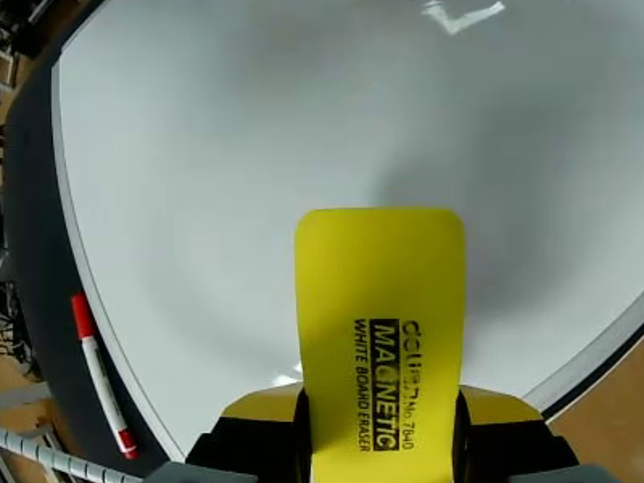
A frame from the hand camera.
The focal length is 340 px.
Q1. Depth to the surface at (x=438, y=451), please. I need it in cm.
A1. Close to 10 centimeters.

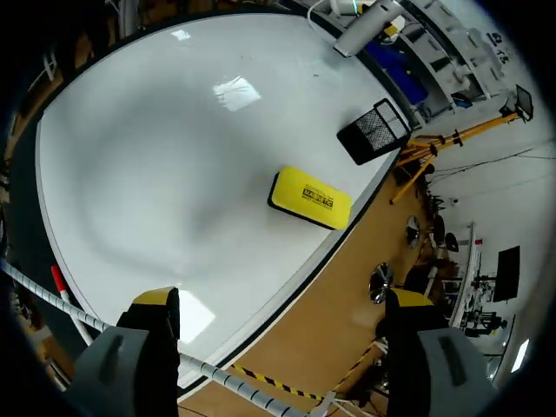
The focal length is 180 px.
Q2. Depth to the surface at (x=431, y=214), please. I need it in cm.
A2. Close to 195 centimeters.

